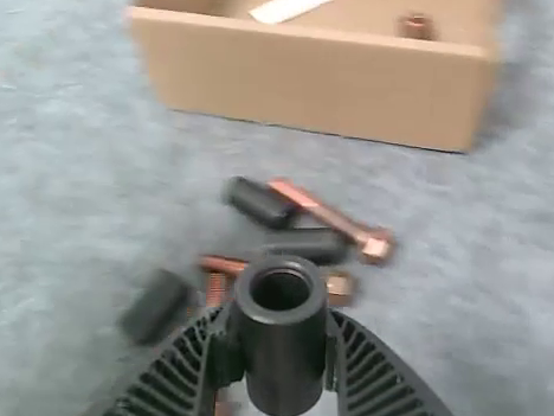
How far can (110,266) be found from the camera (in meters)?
0.279

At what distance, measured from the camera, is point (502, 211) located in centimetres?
26.8

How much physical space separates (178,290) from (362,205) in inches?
4.11

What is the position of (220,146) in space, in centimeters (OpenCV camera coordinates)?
(-3.3, -3.6, 31.7)

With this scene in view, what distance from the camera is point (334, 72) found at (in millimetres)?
266

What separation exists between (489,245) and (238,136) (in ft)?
0.507

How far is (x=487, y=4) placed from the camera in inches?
14.19

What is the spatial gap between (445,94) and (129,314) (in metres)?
0.179

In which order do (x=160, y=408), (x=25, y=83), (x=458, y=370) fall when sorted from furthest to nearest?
(x=25, y=83)
(x=458, y=370)
(x=160, y=408)

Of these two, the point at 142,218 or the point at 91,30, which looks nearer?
the point at 142,218

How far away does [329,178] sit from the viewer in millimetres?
295

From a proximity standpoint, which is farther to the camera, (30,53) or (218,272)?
(30,53)

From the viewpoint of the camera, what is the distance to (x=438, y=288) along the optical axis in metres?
0.248

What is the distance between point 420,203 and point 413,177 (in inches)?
0.69

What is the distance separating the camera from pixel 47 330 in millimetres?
262

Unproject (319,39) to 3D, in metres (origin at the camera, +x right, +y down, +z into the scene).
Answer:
(0.020, -0.080, 0.257)

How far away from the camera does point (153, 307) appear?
24.4 cm

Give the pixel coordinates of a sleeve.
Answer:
[279, 302]
